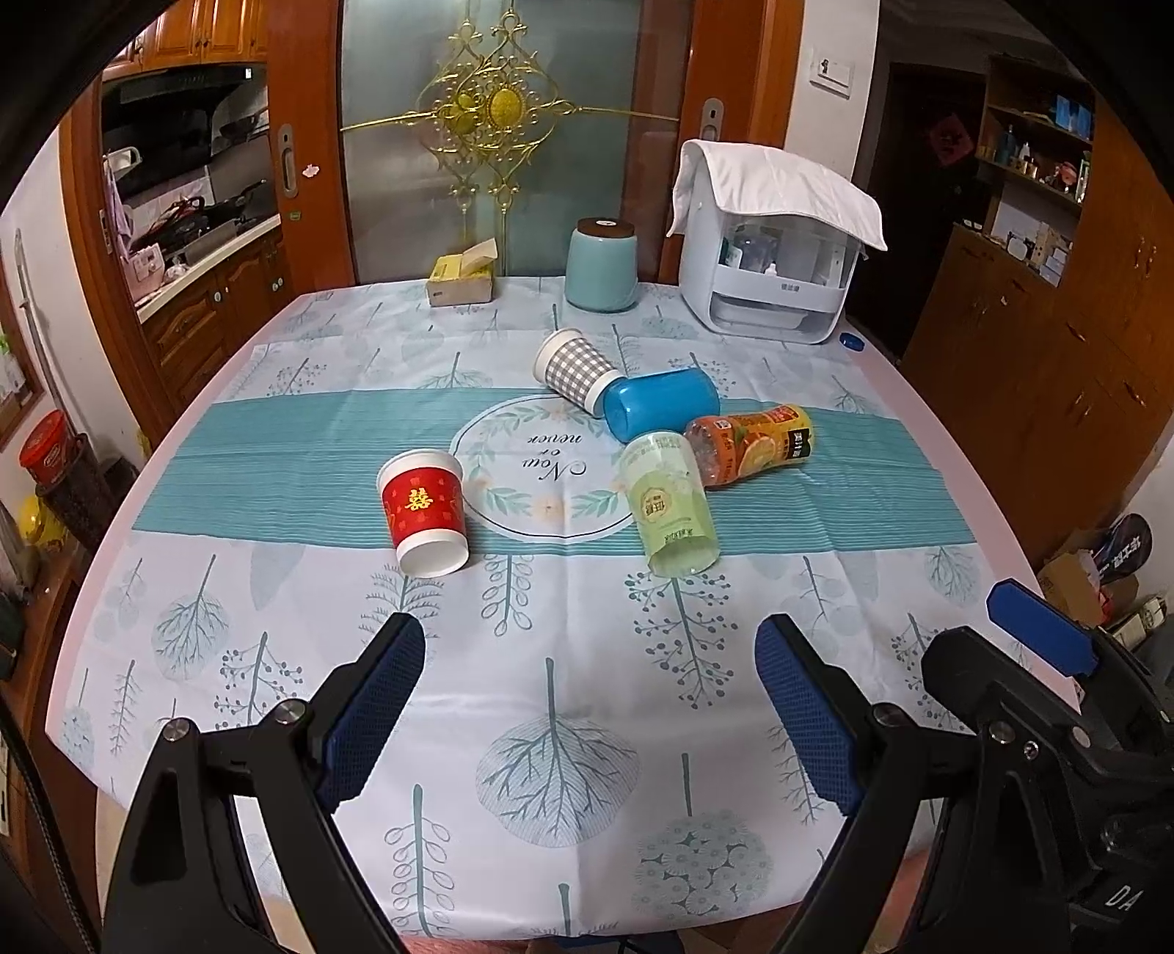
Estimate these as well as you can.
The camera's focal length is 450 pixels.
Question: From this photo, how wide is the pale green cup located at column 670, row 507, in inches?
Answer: 2.3

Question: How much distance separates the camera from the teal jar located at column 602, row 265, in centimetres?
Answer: 59.7

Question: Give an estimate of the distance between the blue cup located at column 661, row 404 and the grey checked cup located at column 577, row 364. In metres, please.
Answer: 0.097

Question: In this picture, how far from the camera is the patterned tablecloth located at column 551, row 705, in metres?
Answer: 0.270

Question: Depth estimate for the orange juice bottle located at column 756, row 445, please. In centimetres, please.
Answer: 38.3

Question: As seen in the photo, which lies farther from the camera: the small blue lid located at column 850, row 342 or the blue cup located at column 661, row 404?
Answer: small blue lid

